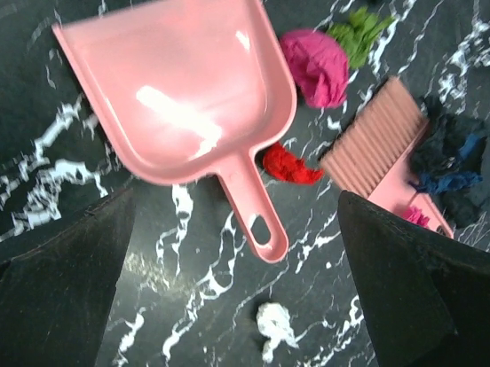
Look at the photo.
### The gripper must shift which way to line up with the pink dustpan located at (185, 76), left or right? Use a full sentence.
In this image, the pink dustpan located at (185, 76) sits on the gripper's left.

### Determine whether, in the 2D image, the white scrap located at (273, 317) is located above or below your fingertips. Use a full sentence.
In the 2D image, the white scrap located at (273, 317) is below the fingertips.

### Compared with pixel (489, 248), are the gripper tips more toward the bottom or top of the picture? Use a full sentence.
The gripper tips are nearer the top of the picture than pixel (489, 248).

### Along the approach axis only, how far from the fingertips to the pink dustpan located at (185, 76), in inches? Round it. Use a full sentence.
The remaining forward travel before the fingers are even with the pink dustpan located at (185, 76) is 5 inches.

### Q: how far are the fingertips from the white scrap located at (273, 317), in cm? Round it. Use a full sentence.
The white scrap located at (273, 317) sits 19 centimeters from the gripper's fingertips.

